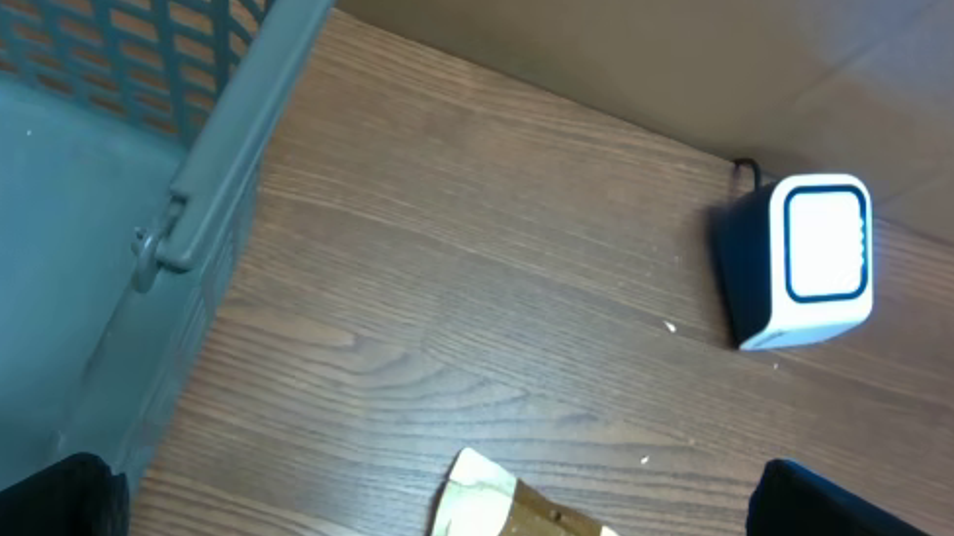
how far to the grey basket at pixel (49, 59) from gripper tips in each direction Left: 23.0 centimeters, up: 1.7 centimeters, forward: 33.3 centimeters
How much approach distance remains between the fingertips and the crinkled packet at pixel (495, 521)? About 23.0 centimeters
Sideways move to line up with the crinkled packet at pixel (495, 521), please. Right: 4.7 centimeters
How far above or below the gripper's pointing line is the crinkled packet at pixel (495, 521) in the wrist camera image? Down: 26.0 centimeters
